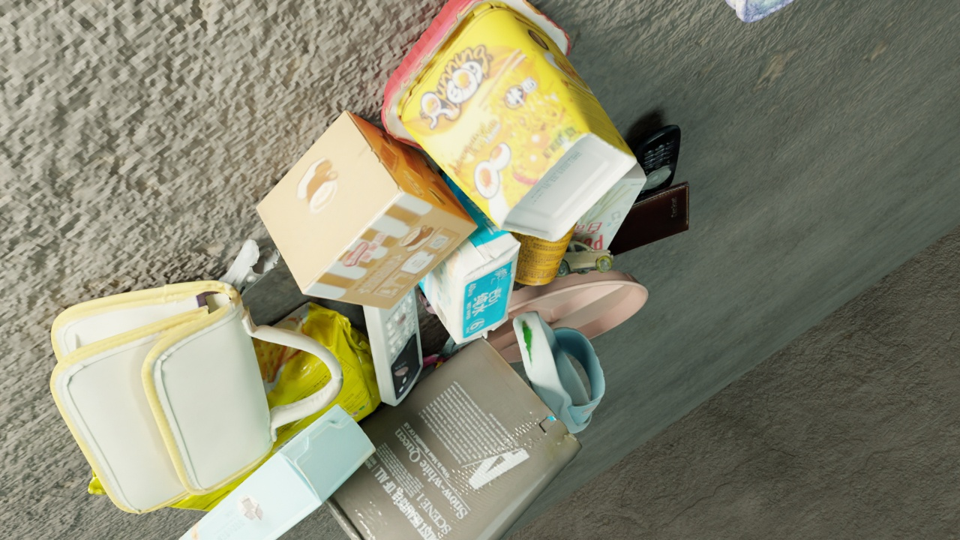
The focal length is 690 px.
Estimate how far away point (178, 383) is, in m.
0.453
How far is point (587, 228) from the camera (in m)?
0.676
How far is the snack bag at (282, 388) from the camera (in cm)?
62.2
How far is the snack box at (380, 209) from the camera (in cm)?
46.2
